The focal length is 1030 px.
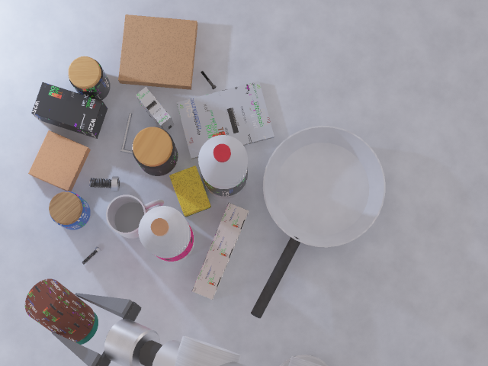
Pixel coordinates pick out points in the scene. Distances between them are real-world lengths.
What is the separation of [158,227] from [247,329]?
38.6cm

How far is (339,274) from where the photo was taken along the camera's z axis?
6.658 ft

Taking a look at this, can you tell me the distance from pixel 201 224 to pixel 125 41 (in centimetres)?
39.7

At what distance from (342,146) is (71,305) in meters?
0.659

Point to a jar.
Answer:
(69, 210)

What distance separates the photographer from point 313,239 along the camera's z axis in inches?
79.17

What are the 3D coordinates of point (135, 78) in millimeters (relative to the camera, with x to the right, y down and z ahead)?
(-217, -208, 2049)

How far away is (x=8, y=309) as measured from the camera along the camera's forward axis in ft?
6.633

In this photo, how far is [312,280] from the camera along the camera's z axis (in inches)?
79.83

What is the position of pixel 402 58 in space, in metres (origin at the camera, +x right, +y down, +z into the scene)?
(0.321, -0.253, 2.085)

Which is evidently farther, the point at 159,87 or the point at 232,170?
the point at 159,87

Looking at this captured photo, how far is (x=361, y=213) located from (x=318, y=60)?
32.4cm

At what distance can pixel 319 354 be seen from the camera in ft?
6.591

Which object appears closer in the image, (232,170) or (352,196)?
(232,170)

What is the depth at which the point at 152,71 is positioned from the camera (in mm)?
2051

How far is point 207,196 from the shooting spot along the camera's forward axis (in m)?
2.021

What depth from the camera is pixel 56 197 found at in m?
1.950
